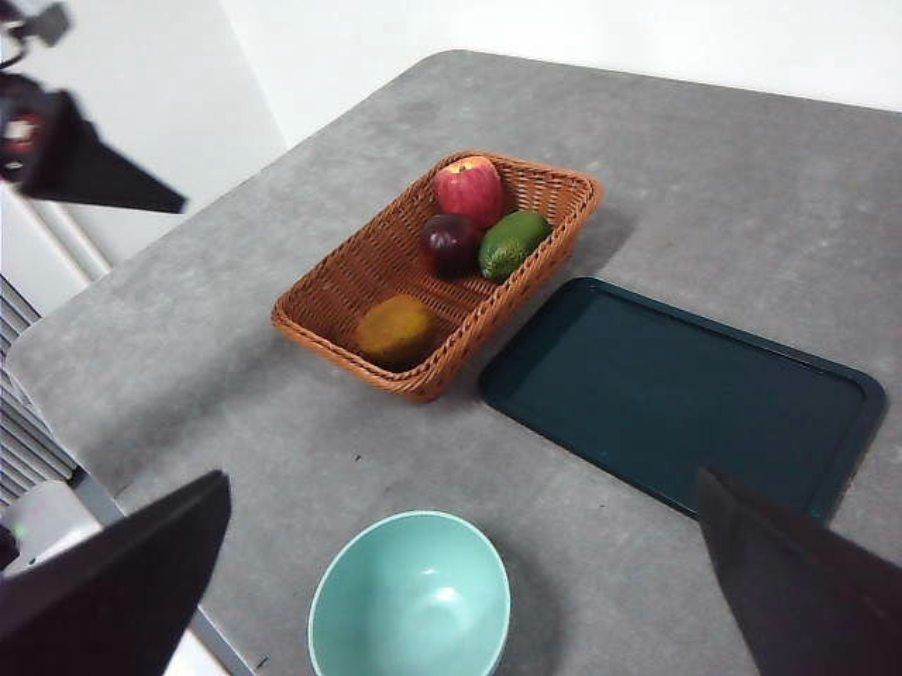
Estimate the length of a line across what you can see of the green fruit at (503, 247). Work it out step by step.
Real size ~ 7.6 cm
Edges: (480, 271), (539, 212)
Apparent size = sqrt((539 - 480)**2 + (271 - 212)**2) = 83 px
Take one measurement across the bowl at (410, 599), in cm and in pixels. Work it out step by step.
Real size ~ 12.0 cm
Edges: (314, 593), (510, 593)
Apparent size = 510 - 314 = 196 px
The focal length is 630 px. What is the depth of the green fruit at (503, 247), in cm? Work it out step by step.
Distance from the camera = focal length * real size / apparent size = 630 * 7.6 / 83 = 57.7 cm
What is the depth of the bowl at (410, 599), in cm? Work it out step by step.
Distance from the camera = focal length * real size / apparent size = 630 * 12.0 / 196 = 38.6 cm
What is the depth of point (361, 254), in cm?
61.9
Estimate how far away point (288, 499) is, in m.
0.50
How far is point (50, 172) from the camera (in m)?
0.36
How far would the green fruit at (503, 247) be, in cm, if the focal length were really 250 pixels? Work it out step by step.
Distance from the camera = focal length * real size / apparent size = 250 * 7.6 / 83 = 22.9 cm
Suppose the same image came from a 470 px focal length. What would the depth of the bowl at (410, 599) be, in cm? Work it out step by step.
Distance from the camera = focal length * real size / apparent size = 470 * 12.0 / 196 = 28.8 cm
